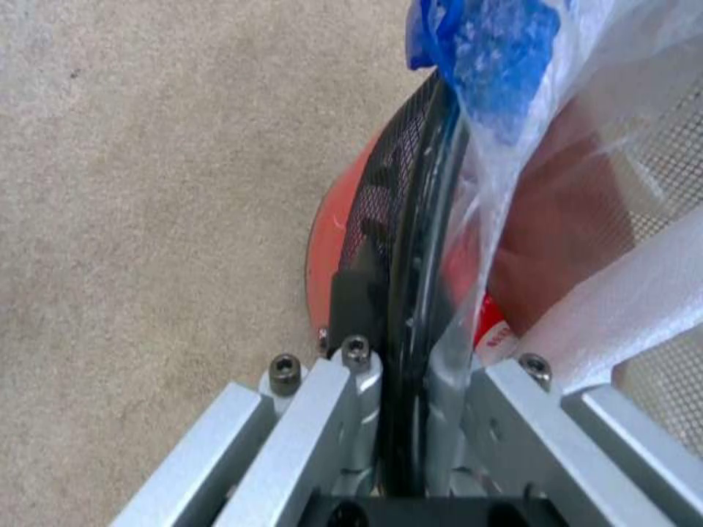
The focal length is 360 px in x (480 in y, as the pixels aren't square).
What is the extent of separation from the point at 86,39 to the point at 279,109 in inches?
7.74

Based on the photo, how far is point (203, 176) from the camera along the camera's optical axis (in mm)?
368

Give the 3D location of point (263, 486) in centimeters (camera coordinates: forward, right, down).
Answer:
(6.2, -1.5, 2.9)

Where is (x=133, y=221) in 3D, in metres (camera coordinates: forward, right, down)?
(0.344, -0.210, -0.030)

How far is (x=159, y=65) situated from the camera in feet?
1.228

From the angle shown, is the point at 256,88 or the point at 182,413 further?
the point at 256,88

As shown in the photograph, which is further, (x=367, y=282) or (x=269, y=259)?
(x=269, y=259)

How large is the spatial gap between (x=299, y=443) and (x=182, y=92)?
0.385 metres

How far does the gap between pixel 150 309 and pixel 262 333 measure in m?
0.106

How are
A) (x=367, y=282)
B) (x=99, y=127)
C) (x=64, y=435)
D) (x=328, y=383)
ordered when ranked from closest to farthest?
(x=328, y=383) < (x=367, y=282) < (x=64, y=435) < (x=99, y=127)

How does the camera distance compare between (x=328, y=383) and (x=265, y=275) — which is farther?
(x=265, y=275)

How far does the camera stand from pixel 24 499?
11.61 inches

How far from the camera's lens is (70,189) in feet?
1.098

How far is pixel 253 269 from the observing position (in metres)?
0.368

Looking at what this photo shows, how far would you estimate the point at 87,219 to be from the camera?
334mm

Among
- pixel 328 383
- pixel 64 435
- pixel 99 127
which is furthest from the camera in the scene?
pixel 99 127

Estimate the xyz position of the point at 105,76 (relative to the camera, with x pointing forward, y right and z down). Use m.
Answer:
(0.359, -0.248, -0.142)

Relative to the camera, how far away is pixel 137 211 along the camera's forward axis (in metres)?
0.346

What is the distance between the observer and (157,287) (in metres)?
0.341

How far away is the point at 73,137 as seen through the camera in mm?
342

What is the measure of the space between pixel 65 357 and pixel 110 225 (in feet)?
0.314

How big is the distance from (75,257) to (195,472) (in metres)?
0.346

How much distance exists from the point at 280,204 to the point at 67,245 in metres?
0.198
